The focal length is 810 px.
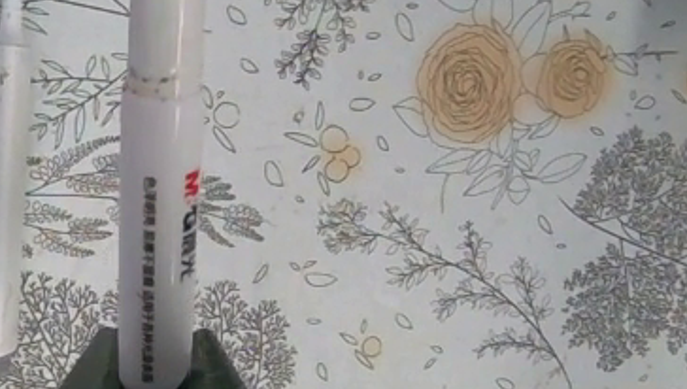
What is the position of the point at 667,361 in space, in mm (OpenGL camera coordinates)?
(122, -66, -345)

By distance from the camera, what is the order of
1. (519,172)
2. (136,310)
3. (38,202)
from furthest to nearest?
(519,172), (38,202), (136,310)

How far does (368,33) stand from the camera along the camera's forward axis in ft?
0.87

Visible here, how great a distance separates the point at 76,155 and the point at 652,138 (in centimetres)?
20.9

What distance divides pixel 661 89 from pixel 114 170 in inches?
7.91

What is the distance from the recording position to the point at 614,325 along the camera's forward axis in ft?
1.08

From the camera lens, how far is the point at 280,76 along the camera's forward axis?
0.25m

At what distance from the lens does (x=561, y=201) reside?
1.013 feet

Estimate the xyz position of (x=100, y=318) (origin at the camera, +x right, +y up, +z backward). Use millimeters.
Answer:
(-73, -37, -236)

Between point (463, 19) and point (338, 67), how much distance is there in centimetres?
4.6

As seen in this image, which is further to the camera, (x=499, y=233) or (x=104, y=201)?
(x=499, y=233)

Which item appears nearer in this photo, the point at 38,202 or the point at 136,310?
the point at 136,310

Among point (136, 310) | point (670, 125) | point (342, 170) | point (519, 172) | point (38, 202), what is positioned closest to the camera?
point (136, 310)

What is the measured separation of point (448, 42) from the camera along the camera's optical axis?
10.94 inches

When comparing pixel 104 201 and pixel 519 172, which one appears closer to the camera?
pixel 104 201

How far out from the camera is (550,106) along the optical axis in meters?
0.30

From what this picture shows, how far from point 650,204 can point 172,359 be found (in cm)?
26.0

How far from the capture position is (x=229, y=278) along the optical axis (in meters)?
0.25

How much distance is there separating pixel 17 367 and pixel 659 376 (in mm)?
247

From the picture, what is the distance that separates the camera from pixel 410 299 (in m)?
0.29

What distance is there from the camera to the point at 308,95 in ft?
0.85

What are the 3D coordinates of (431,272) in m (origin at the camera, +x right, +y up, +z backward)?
(0.028, -0.027, -0.288)

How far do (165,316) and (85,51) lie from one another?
0.474 feet
